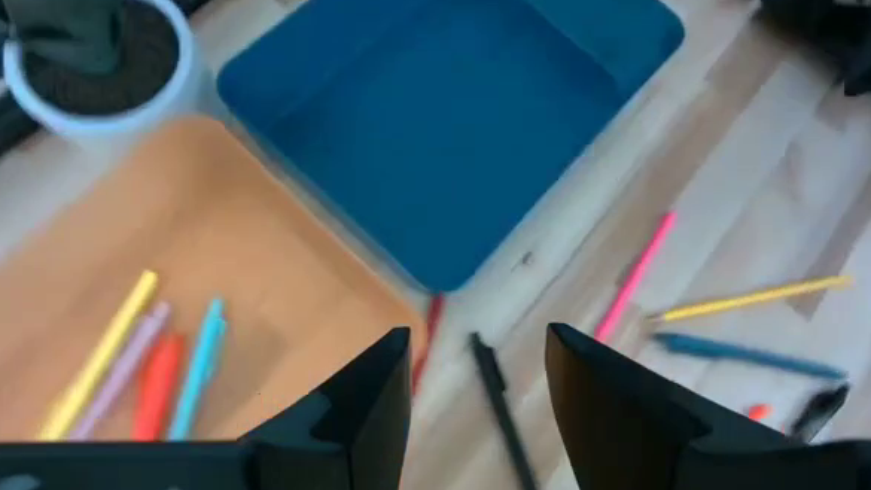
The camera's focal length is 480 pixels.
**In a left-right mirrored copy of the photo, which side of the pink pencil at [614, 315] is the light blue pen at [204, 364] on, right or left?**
right

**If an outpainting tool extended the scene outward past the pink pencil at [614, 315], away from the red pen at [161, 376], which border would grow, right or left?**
right

